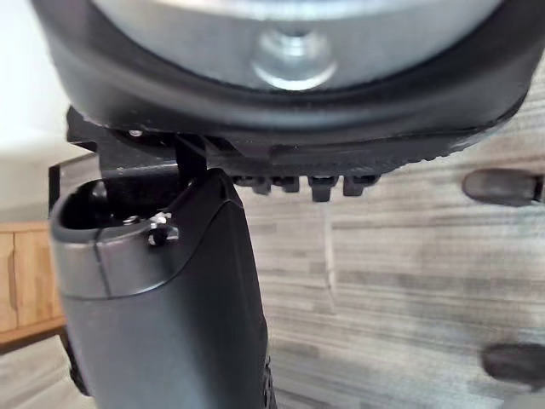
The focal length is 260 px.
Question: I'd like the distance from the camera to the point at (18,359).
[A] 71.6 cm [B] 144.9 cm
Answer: A

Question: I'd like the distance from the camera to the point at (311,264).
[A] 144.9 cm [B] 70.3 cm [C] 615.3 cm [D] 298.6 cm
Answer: B

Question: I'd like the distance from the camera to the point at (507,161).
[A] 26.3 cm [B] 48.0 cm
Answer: B

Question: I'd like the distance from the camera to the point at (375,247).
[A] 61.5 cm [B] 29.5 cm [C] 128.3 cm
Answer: A

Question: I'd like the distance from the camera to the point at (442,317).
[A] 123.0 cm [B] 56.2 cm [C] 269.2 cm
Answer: B

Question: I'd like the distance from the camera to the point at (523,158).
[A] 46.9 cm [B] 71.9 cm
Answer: A

